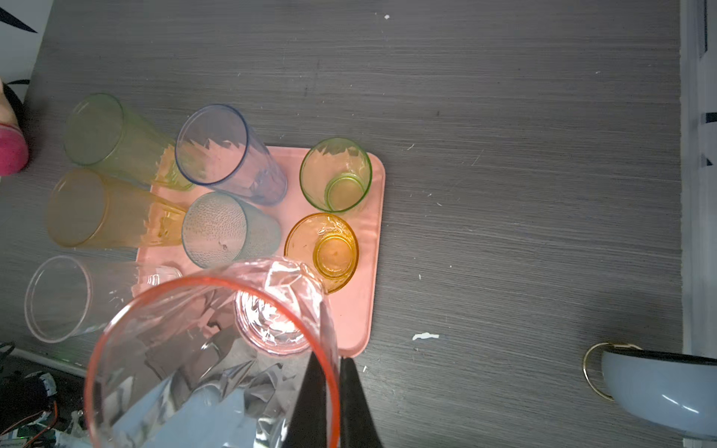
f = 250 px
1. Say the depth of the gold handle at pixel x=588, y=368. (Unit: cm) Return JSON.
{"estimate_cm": 29.5}
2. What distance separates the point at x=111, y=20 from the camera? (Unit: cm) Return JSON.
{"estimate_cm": 50.5}
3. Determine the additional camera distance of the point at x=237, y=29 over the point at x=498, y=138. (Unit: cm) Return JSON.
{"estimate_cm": 10.1}
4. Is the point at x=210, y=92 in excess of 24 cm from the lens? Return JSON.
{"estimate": true}
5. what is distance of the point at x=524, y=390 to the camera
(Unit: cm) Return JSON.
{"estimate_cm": 30.2}
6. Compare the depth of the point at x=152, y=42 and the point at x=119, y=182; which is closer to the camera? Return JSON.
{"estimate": "point at x=119, y=182"}
